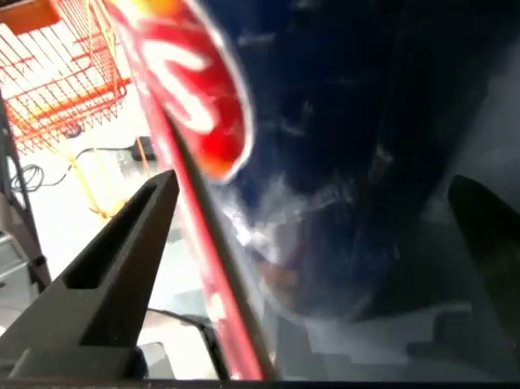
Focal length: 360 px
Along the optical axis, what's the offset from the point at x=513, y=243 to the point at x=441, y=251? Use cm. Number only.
11.7

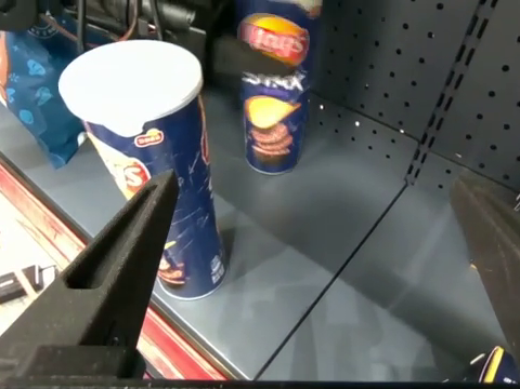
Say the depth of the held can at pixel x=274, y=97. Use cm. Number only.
35.0

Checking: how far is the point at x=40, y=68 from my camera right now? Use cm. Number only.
42.2

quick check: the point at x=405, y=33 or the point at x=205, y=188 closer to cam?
point at x=205, y=188

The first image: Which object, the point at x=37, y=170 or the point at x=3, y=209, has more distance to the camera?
point at x=37, y=170

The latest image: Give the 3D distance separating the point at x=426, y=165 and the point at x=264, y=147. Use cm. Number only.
19.1

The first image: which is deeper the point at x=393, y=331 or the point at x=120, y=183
point at x=120, y=183

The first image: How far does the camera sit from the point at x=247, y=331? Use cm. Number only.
19.4

